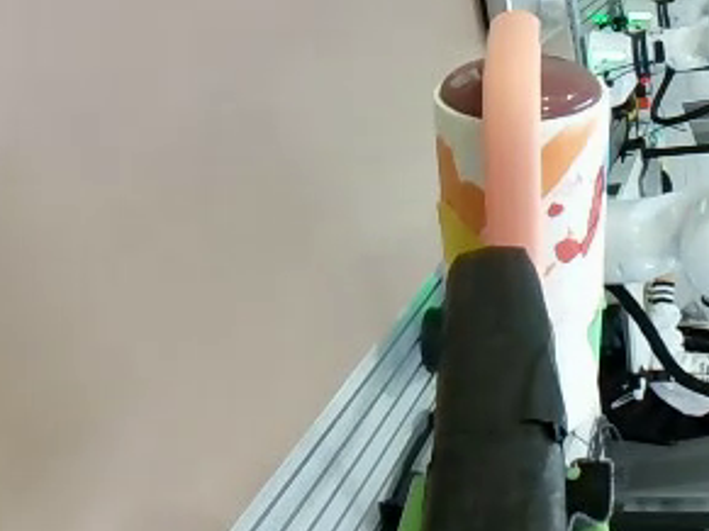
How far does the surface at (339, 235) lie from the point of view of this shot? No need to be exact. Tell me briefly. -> I'd estimate 531 millimeters.
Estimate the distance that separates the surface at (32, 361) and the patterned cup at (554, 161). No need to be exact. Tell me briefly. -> Roughly 210 millimeters.
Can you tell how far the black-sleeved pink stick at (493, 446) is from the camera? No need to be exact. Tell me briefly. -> That's 115 millimeters.
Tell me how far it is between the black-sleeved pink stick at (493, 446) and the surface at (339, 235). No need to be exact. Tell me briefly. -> The distance is about 419 millimeters.
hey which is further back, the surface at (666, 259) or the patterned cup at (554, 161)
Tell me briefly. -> It would be the surface at (666, 259).
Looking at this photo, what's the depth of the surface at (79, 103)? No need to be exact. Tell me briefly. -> Close to 329 millimeters.
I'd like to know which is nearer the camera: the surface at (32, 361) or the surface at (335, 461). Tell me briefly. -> The surface at (32, 361) is in front.
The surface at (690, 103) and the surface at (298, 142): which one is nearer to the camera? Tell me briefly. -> Looks like the surface at (298, 142).
